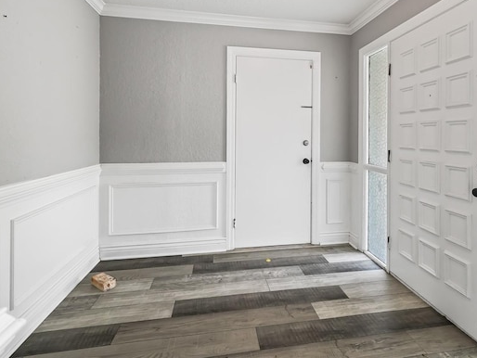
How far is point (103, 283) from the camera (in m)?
2.417
